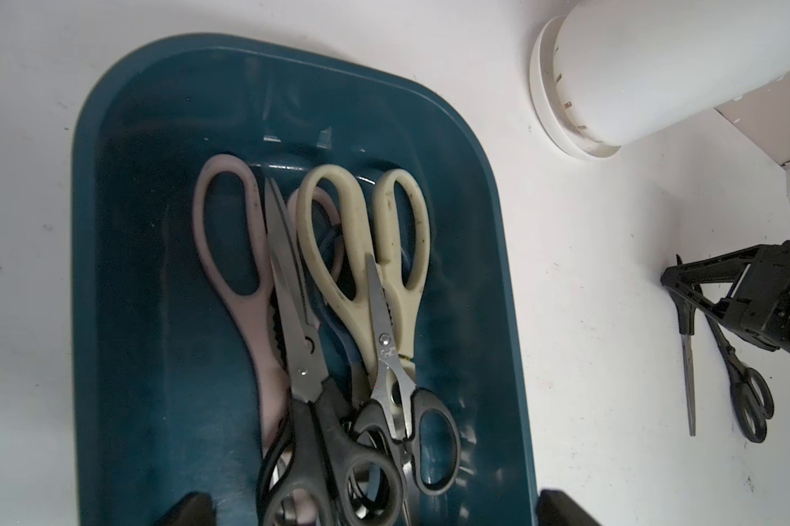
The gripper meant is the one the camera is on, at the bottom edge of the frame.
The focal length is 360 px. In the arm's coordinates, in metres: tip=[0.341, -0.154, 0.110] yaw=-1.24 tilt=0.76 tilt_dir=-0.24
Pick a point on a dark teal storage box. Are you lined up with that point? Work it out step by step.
Dark teal storage box: at (197, 97)
Where the gripper would land if lowered vertically: (305, 450)
Error right in the image ≈ -0.050 m
Error up in the image ≈ 0.129 m
Image right, in the arm's axes = (cos(yaw), sin(yaw)) = (cos(-1.24), sin(-1.24)) = (0.325, -0.946)
Image up, in the arm's axes = (-sin(yaw), cos(yaw)) = (0.946, 0.325)
Move = error right × image right + error up × image up = -0.050 × (0.325, -0.946) + 0.129 × (0.946, 0.325) = (0.106, 0.089) m
Goal = tip + move = (0.341, -0.154) + (0.106, 0.089) = (0.447, -0.065) m
Length of the move = √(0.106² + 0.089²) = 0.138 m
Lined up (within 0.02 m)? 0.138 ≥ 0.02, so no
